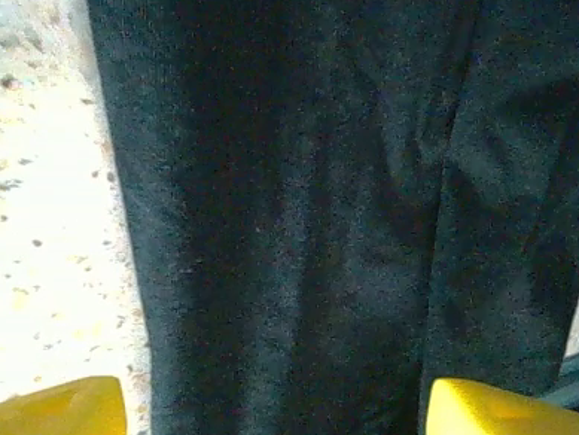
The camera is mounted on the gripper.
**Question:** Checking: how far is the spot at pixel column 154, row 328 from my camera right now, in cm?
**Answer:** I'd say 13.9 cm.

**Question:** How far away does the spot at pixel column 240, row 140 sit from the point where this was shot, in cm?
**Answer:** Approximately 12.8 cm.

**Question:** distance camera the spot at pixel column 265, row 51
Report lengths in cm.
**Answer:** I'd say 12.2 cm.

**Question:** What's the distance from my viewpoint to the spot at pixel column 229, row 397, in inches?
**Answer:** Approximately 6.4 in.

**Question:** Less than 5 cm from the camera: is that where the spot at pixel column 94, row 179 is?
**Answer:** No.

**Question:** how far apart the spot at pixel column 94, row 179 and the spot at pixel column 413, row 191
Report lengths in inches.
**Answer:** They're about 3.9 in apart.

